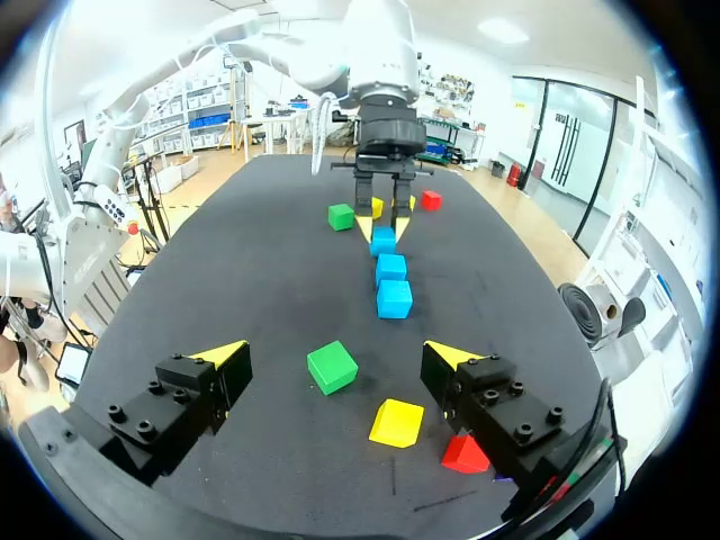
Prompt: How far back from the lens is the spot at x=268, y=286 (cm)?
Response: around 26.9 cm

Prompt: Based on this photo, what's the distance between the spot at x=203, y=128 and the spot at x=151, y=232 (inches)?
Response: around 140.3 in

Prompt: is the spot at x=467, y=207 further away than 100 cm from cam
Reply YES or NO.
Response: NO

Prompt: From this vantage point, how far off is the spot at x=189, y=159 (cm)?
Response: around 259.7 cm

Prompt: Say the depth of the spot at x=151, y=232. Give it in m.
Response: around 1.205 m

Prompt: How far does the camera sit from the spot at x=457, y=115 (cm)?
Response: around 364.5 cm

